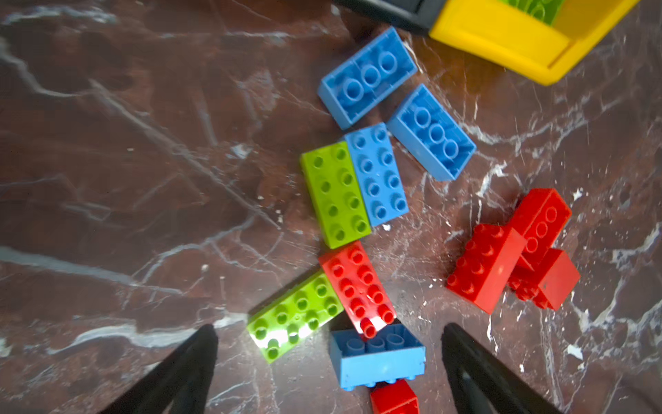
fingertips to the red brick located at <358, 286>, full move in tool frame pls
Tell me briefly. It's 0.8 in right, 1.4 in down and 2.4 in forward.
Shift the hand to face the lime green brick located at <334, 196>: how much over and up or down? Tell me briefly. Translate 0.1 in right and 0.9 in up.
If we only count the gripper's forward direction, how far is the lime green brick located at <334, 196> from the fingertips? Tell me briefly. It's 3.2 in.
